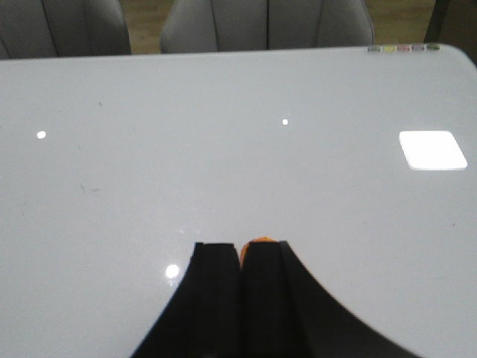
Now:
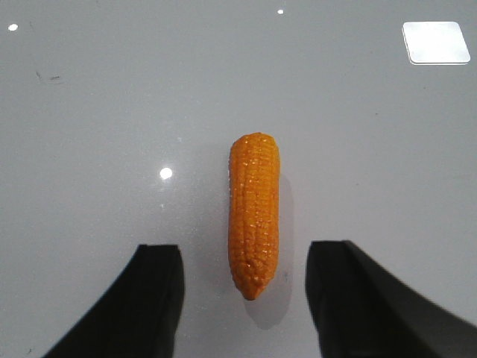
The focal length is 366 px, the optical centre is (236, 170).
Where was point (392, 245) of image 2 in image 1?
hidden
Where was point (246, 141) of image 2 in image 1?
hidden
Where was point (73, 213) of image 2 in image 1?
[104, 309]
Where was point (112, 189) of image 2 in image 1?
[139, 287]
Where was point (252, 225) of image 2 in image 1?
hidden
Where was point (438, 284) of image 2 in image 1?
out of view
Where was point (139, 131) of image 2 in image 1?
[164, 236]
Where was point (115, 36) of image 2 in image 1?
[148, 157]
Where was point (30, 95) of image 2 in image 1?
[75, 206]
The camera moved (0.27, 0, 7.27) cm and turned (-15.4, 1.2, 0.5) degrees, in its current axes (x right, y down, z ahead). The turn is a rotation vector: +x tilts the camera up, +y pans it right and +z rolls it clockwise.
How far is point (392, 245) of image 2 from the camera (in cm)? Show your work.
Same point in image 1: hidden, so can't triangulate
Estimated depth ≈ 30.4 cm
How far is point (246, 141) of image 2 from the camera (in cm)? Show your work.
Same point in image 1: hidden, so can't triangulate
Estimated depth ≈ 31.1 cm
